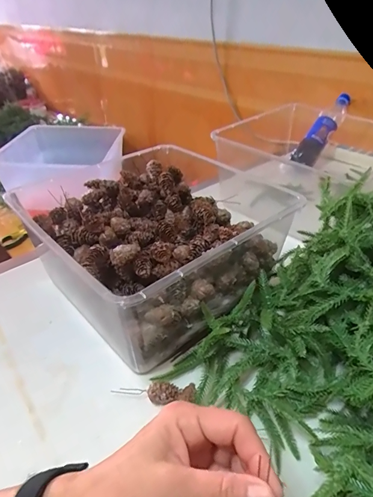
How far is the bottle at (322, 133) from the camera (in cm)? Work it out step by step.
Opposite edges: (349, 95), (299, 163)
Real span ≈ 21.3 cm
Span in the image = √((349 − 299)² + (163 − 95)²) = 84 px
Focal length ≈ 350 px
Depth = focal length × real span / span in the image = 350 × 21.3 / 84 = 88.8 cm
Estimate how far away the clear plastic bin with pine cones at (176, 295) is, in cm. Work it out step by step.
Opposite edges: (107, 344), (295, 192)
Real span ≈ 35.1 cm
Span in the image = √((295 − 107)² + (344 − 192)²) = 242 px
Depth = focal length × real span / span in the image = 350 × 35.1 / 242 = 50.8 cm
